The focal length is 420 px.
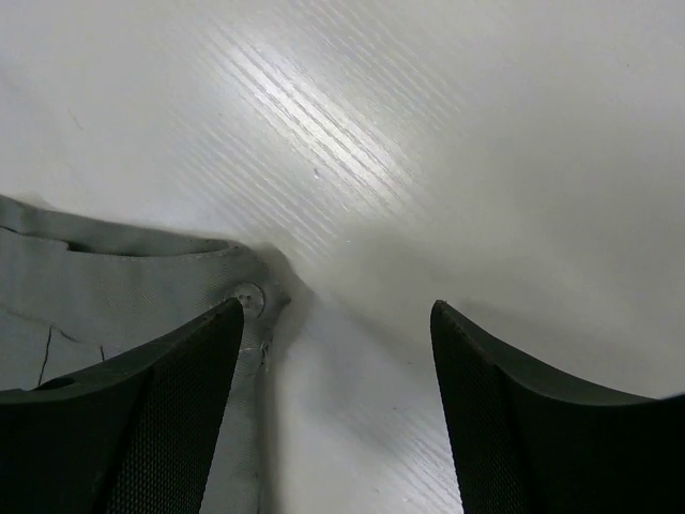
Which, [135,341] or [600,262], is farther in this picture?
[135,341]

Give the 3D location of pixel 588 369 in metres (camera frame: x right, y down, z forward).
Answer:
(0.086, 0.042, 0.151)

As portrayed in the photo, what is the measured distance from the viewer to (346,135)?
6.29 inches

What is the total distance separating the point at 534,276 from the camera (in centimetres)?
15.1

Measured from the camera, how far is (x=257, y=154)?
6.71 inches

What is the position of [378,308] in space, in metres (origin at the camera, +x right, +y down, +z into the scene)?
(0.011, 0.022, 0.169)

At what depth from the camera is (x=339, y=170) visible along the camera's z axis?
16.3 cm

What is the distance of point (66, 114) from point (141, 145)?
0.140ft

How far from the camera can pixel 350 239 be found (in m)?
0.167

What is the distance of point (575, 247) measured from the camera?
14.6cm

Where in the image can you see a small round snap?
(248, 299)

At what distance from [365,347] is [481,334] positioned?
0.073m

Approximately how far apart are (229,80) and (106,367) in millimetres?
124

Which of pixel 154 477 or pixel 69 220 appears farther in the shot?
pixel 69 220

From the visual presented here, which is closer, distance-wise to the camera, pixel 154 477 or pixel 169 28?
pixel 154 477

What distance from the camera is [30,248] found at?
0.647 feet

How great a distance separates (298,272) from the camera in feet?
0.573

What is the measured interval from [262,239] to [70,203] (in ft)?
0.334
